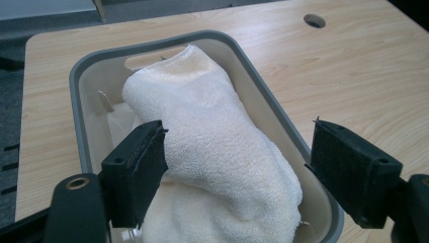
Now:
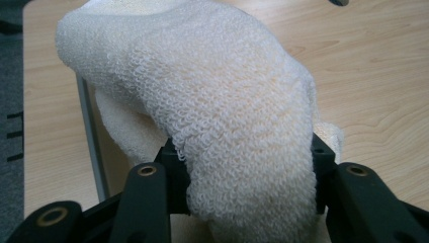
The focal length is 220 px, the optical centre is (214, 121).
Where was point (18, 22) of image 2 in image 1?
[22, 59]
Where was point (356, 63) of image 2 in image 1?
[337, 77]
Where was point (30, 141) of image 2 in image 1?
[25, 161]
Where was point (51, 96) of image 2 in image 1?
[47, 118]
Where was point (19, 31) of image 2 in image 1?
[22, 67]
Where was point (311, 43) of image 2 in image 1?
[293, 60]
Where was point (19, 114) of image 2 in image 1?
[16, 146]
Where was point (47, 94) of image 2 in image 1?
[43, 117]
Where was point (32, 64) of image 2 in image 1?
[32, 90]
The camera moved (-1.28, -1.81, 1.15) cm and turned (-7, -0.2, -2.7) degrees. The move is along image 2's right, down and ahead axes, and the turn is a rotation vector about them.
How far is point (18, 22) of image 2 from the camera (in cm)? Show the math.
Same point in image 1: (22, 59)
Lens distortion: small
Without the rotation = (22, 59) rotated by (7, 0.2, 2.7) degrees = (18, 19)
Shift in y = 19 - 22 = -3 px, too small to triangulate
Depth: about 104.2 cm
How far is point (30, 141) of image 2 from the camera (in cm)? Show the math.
Same point in image 1: (25, 161)
Lens distortion: small
Without the rotation = (25, 161) rotated by (7, 0.2, 2.7) degrees = (28, 125)
Shift in y = 125 - 141 = -16 px
Pixels from centre = 125 - 121 = 4 px
Depth = (focal length * move down - pixels from centre * move ahead) / shift = (220 * (-1.81) - 4 * 1.15) / (-16) = (-398.2 - 4.6) / (-16) = -402.8 / (-16) = 25.2 cm
